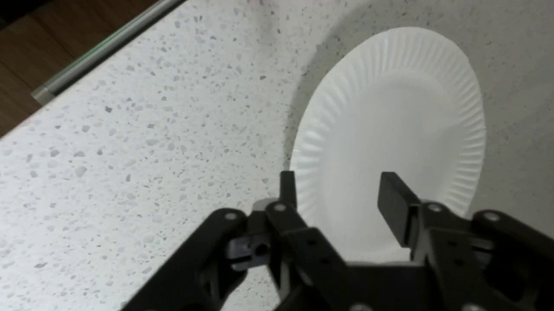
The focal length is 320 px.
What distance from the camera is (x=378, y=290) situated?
0.268 feet

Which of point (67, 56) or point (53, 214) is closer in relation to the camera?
point (53, 214)

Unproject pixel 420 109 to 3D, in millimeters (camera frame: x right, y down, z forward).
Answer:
(125, -41, 281)

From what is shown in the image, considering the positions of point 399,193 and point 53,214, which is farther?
point 53,214

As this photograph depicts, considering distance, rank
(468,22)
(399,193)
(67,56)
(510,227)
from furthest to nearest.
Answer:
1. (67,56)
2. (468,22)
3. (399,193)
4. (510,227)

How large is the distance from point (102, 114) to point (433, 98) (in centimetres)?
25.9

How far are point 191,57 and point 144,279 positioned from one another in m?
0.136

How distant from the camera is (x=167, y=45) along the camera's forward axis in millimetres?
173

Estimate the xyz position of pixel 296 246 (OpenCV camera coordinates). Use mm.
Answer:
(5, 27, 93)

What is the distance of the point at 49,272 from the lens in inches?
6.61

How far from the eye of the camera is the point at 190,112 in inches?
7.33

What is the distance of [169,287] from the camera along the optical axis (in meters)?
0.083

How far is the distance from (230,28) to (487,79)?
27.9 cm

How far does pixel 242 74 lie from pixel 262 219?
106 mm

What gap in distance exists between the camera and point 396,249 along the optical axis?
298 mm

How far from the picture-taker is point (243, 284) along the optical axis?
0.758 ft

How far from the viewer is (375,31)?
241 millimetres

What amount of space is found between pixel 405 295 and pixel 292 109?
0.154 metres

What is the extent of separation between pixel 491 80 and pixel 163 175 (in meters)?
0.335

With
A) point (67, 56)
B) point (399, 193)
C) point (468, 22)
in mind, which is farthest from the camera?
point (67, 56)

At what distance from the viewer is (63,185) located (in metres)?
0.163

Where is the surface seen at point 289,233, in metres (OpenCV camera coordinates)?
(0.003, 0.024, 0.100)
